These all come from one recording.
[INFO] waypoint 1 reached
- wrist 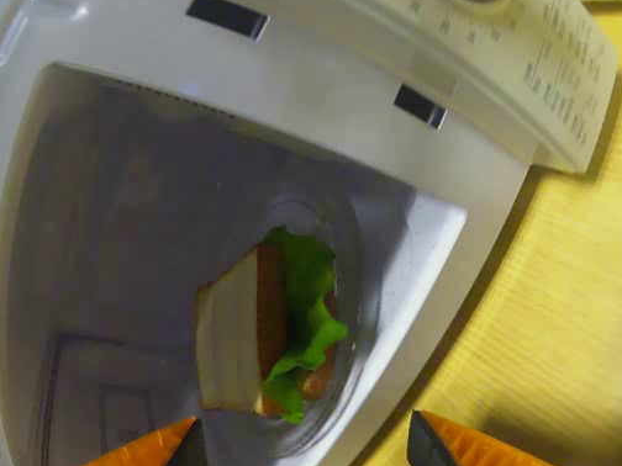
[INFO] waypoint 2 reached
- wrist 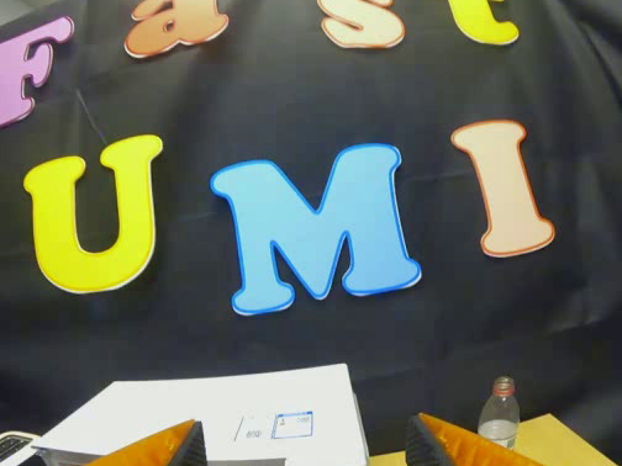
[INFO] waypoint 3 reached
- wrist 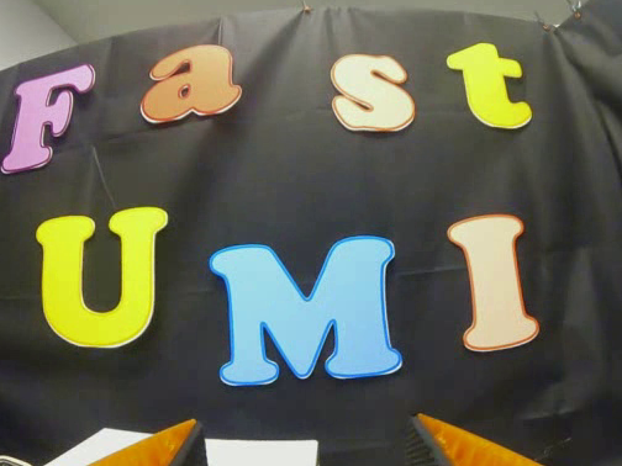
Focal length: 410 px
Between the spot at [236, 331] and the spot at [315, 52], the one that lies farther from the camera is the spot at [315, 52].
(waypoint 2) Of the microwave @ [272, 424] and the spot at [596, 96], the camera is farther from the spot at [596, 96].
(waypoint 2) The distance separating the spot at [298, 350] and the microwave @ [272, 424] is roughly 26.8cm.
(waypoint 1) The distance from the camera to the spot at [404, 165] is 14.2cm.
